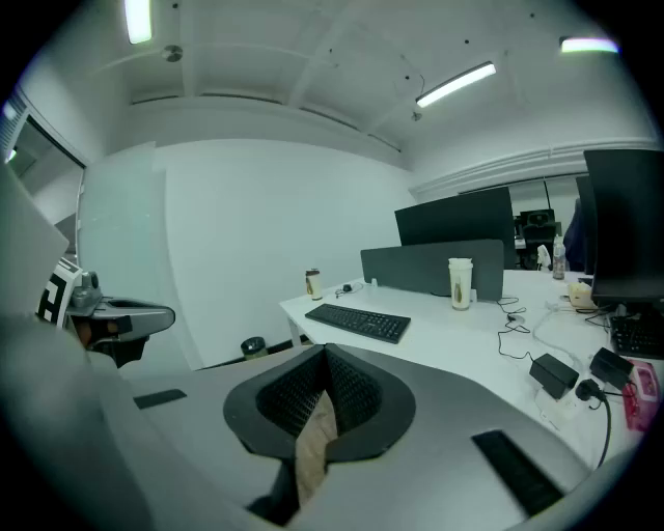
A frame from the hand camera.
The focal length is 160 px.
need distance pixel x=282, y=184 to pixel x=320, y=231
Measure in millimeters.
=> 709 millimeters
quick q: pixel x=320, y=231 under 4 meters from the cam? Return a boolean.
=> True
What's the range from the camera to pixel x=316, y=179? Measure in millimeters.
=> 1873 millimeters
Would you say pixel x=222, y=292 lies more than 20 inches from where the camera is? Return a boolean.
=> True
